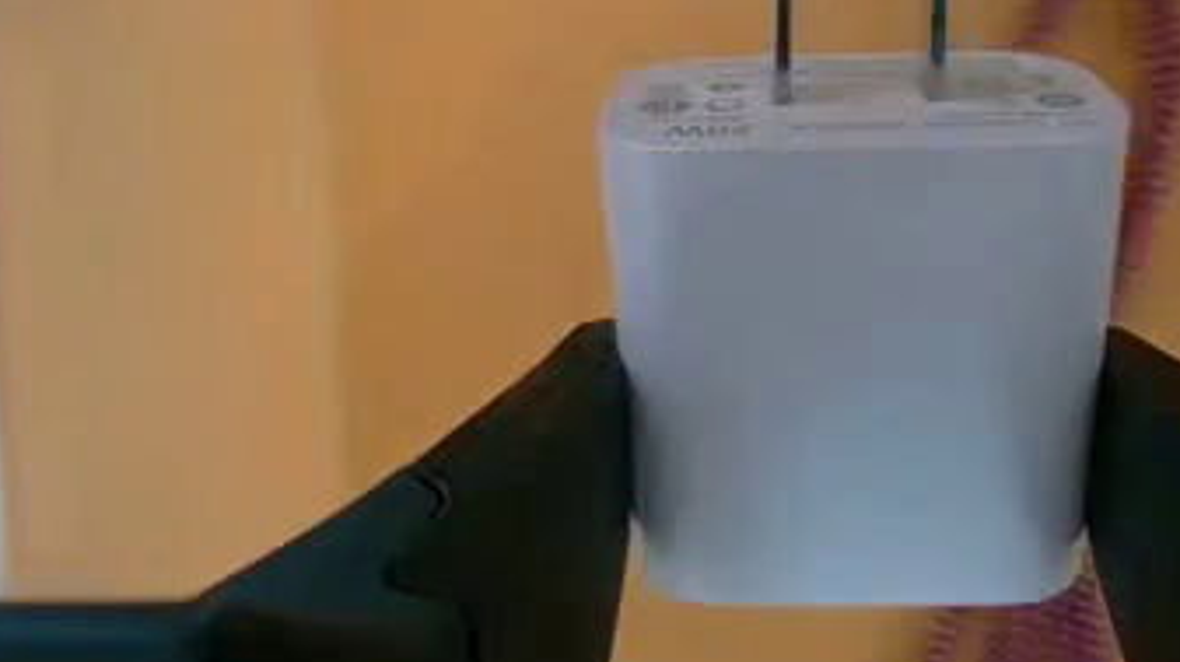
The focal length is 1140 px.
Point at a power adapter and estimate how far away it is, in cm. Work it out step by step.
Position in the image: (856, 197)
Endpoints: (614, 261), (1114, 249)
Apparent size = sqrt((1114 - 614)**2 + (261 - 249)**2) = 500 px
True size ~ 3.8 cm
Depth = focal length * true size / apparent size = 1140 * 3.8 / 500 = 8.7 cm
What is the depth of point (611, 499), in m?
0.087
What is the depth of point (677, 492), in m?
0.092
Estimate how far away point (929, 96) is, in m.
0.090
